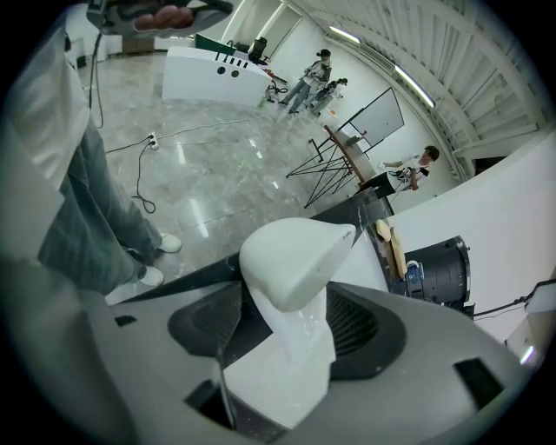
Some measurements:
What's the camera's distance to the spot at (372, 235)? A rough figure will do. Answer in a sentence.

Its depth is about 33 centimeters.

Between the spot at (248, 127) and the spot at (219, 127), how far is it? A rough figure will do. Tell me briefly.

Looks like 44 centimeters.

Say which is nearer to the lens: the spot at (311, 206) or the spot at (161, 243). Answer in a sentence.

Pretty sure it's the spot at (161, 243).

What is the distance between the spot at (161, 243) and the spot at (372, 235), measured point to point? A rough figure will do. Tell me briefly.

Looks like 106 centimeters.

At what distance from the camera does the spot at (234, 207) appear? A rough figure will do. Tell me briefly.

Roughly 110 centimeters from the viewpoint.

How far do you reckon the spot at (311, 206) is from the spot at (180, 214)? A rough figure will do. Tell me briefly.

About 142 centimeters apart.

which of the spot at (248, 127) and the spot at (180, 214) does the camera see from farther away
Answer in a sentence.

The spot at (248, 127) is the more distant one.

what is distance of the spot at (219, 127) to the camera
A rough figure will do. Tell me briefly.

Around 135 centimeters.

